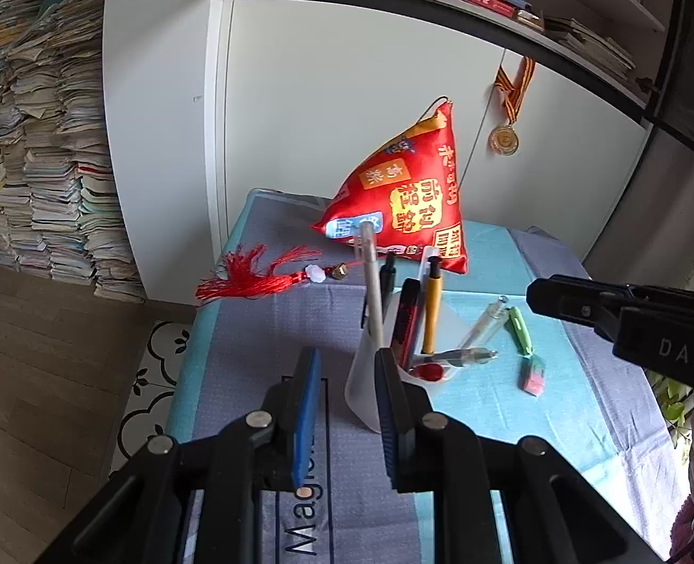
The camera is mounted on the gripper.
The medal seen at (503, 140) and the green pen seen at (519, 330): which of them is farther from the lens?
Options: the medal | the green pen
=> the medal
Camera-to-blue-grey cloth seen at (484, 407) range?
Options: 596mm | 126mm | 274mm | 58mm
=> 274mm
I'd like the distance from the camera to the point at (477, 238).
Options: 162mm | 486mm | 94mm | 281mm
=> 486mm
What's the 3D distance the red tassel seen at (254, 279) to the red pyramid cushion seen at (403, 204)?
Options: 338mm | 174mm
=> 174mm
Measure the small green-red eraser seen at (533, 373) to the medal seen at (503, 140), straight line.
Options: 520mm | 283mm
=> 520mm
